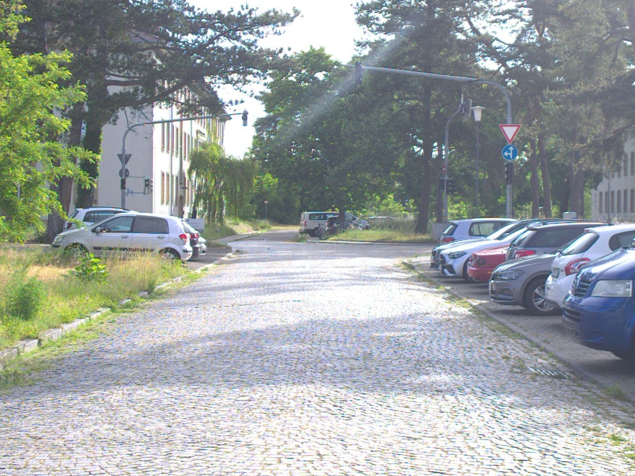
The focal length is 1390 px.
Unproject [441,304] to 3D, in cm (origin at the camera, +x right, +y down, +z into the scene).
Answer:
(221, 117, 2488)

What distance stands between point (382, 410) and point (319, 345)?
5.21 m

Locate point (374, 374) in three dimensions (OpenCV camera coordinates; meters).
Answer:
(0.56, 1.33, 13.63)

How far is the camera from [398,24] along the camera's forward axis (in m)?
78.9

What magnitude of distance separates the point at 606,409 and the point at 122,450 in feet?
15.4

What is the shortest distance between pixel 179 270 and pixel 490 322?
1161cm

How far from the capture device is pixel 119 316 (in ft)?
68.4

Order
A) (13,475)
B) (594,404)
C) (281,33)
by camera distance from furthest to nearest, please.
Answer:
1. (281,33)
2. (594,404)
3. (13,475)

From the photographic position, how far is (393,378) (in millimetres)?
13256

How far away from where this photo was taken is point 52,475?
8122 mm

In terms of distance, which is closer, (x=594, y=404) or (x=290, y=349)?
(x=594, y=404)

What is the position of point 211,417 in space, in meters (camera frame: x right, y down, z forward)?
(-0.80, 1.35, 10.53)

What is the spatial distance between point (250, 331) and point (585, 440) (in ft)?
27.4

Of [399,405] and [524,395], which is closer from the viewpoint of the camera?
[399,405]

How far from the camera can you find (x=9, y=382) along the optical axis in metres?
13.4

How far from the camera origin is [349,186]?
7817 cm

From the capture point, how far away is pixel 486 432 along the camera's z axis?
10.2 m

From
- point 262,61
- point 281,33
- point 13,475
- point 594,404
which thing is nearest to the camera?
point 13,475

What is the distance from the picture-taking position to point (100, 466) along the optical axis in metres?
8.47

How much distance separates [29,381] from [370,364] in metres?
3.57

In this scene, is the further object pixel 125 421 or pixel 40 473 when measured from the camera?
pixel 125 421

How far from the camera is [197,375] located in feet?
43.2

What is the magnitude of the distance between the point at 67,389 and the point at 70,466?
3.94 metres
